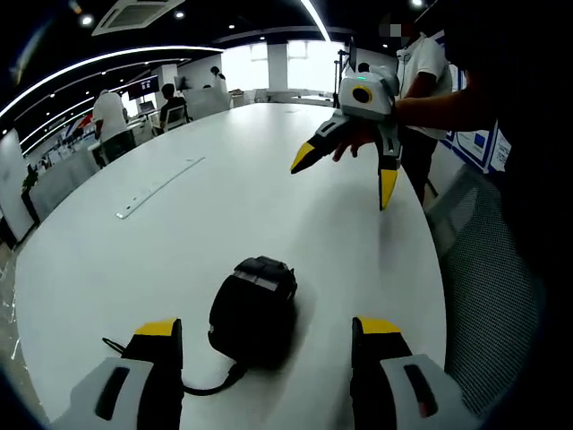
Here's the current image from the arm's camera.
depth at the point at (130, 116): 3254 mm.
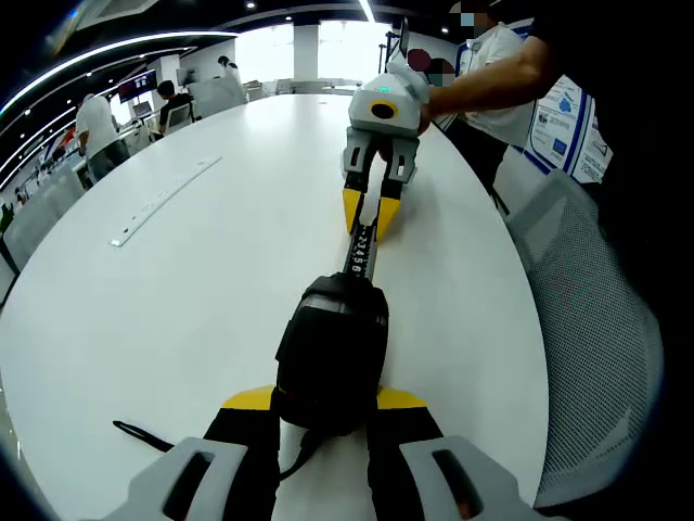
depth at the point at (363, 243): 240 mm.
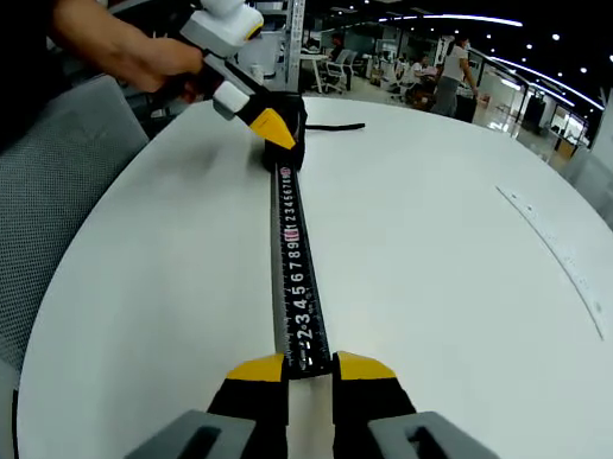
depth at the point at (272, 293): 165 mm.
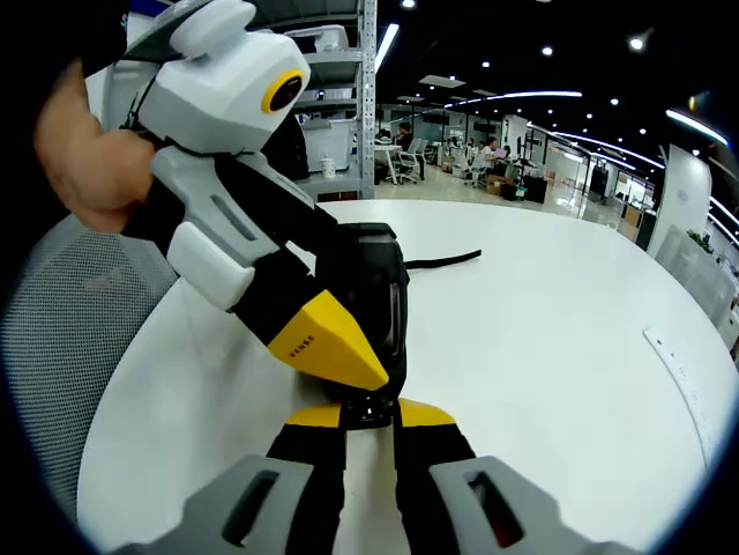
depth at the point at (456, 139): 4950 mm.
